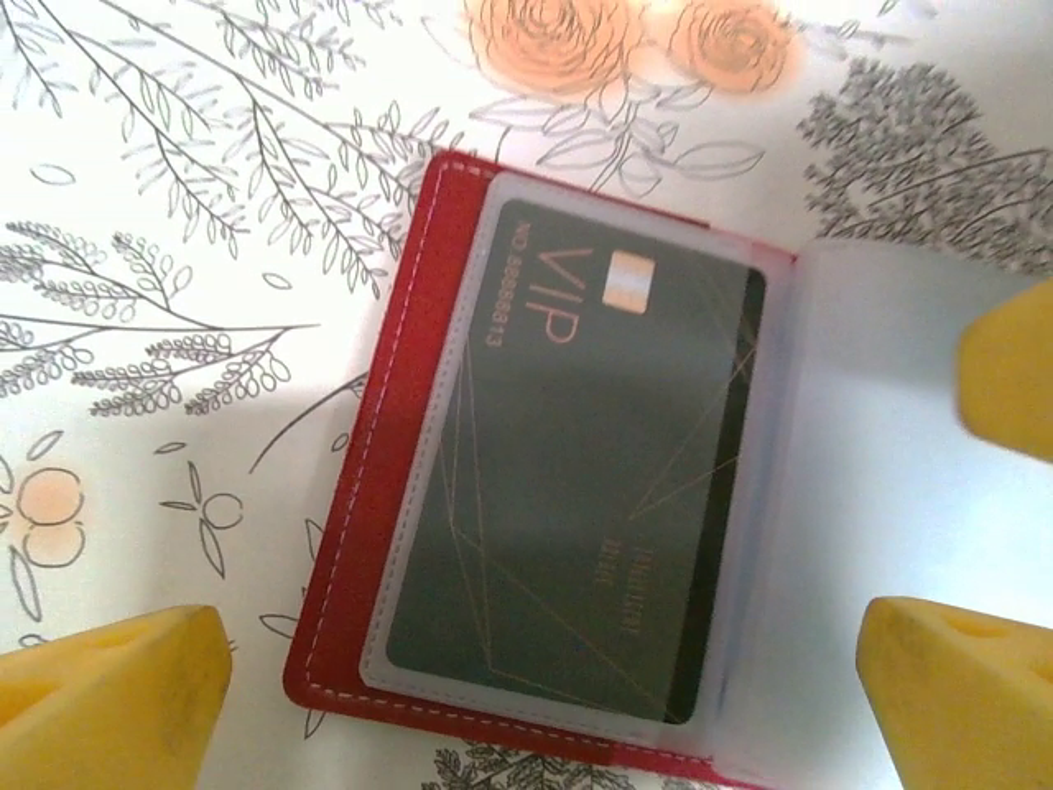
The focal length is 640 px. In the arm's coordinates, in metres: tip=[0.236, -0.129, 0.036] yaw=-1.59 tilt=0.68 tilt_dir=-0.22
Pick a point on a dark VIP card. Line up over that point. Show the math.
Dark VIP card: at (561, 580)
Going straight down, the gripper lands at: (527, 615)
Offset right in the image ≈ 0.006 m
Offset up in the image ≈ 0.006 m
Image right, in the arm's axes = (cos(yaw), sin(yaw)) = (cos(-1.59), sin(-1.59)) = (-0.019, -1.000)
Image up, in the arm's axes = (-sin(yaw), cos(yaw)) = (1.000, -0.019)
Move = offset right × image right + offset up × image up = 0.006 × (-0.019, -1.000) + 0.006 × (1.000, -0.019) = (0.006, -0.006) m
Target = tip + move = (0.236, -0.129) + (0.006, -0.006) = (0.242, -0.135) m
Distance to move = √(0.006² + (-0.006)²) = 0.008 m
Lined up before the move (within 0.02 m)? 0.008 < 0.02, so yes
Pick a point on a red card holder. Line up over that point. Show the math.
Red card holder: at (323, 682)
Going straight down, the gripper lands at: (527, 615)
Offset right in the image ≈ -0.035 m
Offset up in the image ≈ -0.010 m
Image right, in the arm's axes = (cos(yaw), sin(yaw)) = (cos(-1.59), sin(-1.59)) = (-0.019, -1.000)
Image up, in the arm's axes = (-sin(yaw), cos(yaw)) = (1.000, -0.019)
Move = offset right × image right + offset up × image up = -0.035 × (-0.019, -1.000) + (-0.010) × (1.000, -0.019) = (-0.009, 0.035) m
Target = tip + move = (0.236, -0.129) + (-0.009, 0.035) = (0.227, -0.094) m
Distance to move = √((-0.009)² + 0.035²) = 0.036 m
Lined up before the move (within 0.02 m)? 0.036 ≥ 0.02, so no
